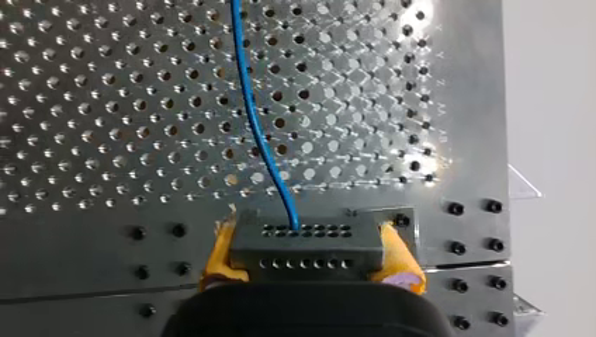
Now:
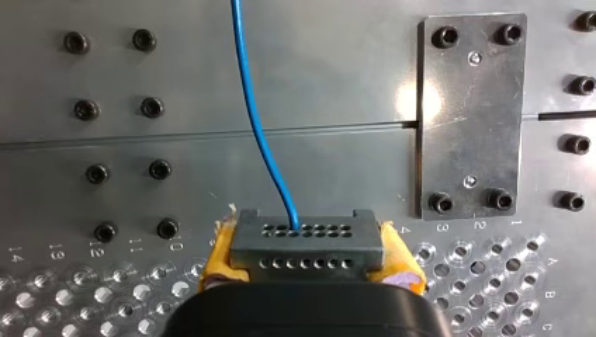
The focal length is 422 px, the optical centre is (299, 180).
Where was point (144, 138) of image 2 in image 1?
[176, 287]
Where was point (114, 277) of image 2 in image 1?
out of view
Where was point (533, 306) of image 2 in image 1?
out of view
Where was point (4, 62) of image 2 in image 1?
[93, 244]
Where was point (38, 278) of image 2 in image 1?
out of view
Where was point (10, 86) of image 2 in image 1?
[95, 258]
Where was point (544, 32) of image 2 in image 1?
[428, 215]
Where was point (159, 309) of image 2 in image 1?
out of view
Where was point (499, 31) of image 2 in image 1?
[397, 218]
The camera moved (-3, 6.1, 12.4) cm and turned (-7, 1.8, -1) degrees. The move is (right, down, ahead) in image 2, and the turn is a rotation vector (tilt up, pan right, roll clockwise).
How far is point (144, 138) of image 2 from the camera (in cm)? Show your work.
In image 1: (176, 287)
Lens distortion: small
Corrected for the turn = (176, 287) rotated by (7, -1.8, 1) degrees = (163, 232)
Disparity in y = 232 - 138 = 94 px
Pixels from centre = 232 - 180 = 52 px
Depth = (focal length × move down - pixels from centre × move ahead) / disparity = (422 × 6.1 - 52 × 12.4) / 94 = (2574.2 - 644.8) / 94 = 1929.4 / 94 = 20.5 cm
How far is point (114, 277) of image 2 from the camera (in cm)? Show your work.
In image 1: out of view, so can't triangulate
Depth ≈ 22.1 cm
